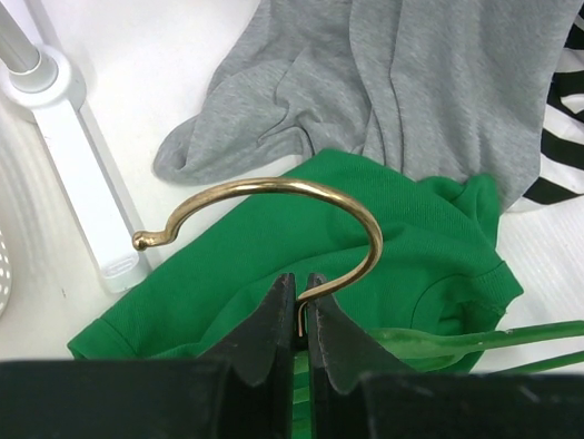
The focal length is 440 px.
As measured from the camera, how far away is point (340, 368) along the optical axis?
7.3 cm

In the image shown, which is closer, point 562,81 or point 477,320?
point 477,320

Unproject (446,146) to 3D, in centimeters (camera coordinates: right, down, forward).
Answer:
(12.2, -5.7, 34.2)

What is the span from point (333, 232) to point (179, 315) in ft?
0.406

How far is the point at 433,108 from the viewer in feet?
1.081

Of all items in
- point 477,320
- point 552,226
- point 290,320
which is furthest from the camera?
point 552,226

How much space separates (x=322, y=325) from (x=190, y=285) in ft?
0.756

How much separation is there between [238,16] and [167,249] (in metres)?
0.223

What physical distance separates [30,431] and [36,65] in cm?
36.5

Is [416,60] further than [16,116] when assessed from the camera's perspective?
No

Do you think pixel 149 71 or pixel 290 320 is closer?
pixel 290 320

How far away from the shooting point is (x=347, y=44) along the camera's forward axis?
0.352 metres

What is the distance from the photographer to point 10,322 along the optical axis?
1.039 ft

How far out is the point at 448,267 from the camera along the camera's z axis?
0.915 feet

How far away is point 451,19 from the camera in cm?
28.3

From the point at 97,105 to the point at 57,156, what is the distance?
0.202 feet

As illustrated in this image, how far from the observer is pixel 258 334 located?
92 millimetres

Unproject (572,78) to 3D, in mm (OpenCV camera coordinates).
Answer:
(220, -111, 337)

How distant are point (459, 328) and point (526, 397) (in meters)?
0.317

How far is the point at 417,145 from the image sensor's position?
0.320 metres

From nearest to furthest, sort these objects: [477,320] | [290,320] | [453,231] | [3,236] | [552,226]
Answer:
[290,320]
[453,231]
[477,320]
[3,236]
[552,226]

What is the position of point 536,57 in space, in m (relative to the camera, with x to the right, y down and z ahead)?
(0.155, -0.102, 0.273)

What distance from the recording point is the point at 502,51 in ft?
0.946
